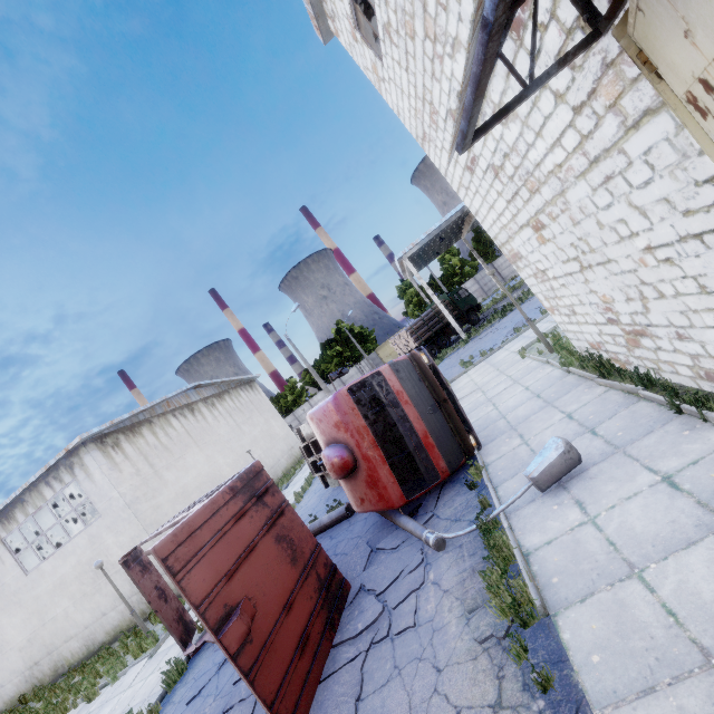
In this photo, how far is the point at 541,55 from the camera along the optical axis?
384 cm

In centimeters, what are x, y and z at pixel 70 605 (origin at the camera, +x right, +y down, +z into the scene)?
(-1323, 1147, 1650)

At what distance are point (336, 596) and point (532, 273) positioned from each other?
801 centimetres

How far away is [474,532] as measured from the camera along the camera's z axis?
237 inches

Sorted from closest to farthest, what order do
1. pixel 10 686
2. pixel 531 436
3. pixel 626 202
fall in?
pixel 626 202 < pixel 531 436 < pixel 10 686

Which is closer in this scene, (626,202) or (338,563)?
(626,202)

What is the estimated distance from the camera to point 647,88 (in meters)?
3.07

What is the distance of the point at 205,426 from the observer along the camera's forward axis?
22578 mm

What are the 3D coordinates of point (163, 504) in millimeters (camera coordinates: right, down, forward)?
(-9116, 6961, 16812)

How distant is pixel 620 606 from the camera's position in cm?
349

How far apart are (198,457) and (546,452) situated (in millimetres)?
19541

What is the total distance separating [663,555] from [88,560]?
2086cm

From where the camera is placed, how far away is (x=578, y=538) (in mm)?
4523

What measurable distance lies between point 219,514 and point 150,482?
1414 cm

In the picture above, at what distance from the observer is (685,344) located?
16.5 ft

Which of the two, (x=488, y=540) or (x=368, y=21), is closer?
(x=488, y=540)

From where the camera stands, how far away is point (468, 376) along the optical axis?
1644 cm

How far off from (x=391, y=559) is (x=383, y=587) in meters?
0.79

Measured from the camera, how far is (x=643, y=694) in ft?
9.24

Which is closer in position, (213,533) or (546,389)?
(213,533)

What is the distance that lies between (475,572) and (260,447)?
76.4ft

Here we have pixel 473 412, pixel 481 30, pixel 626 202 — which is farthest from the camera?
pixel 473 412

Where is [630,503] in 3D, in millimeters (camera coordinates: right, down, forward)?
(3422, 1833, 4461)
